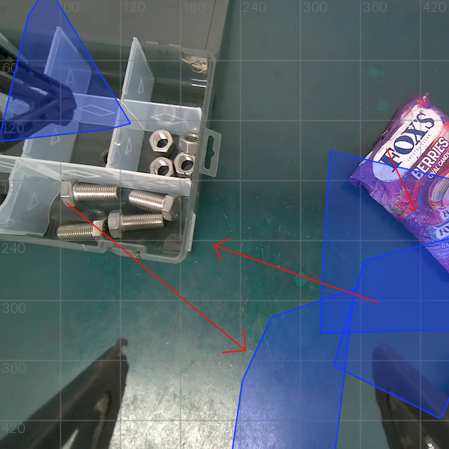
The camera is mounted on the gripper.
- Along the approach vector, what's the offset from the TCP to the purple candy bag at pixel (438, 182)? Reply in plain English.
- The purple candy bag at pixel (438, 182) is 18.0 centimetres ahead.
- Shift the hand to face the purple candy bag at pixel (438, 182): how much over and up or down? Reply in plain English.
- 19.4 centimetres right and 0.1 centimetres up.
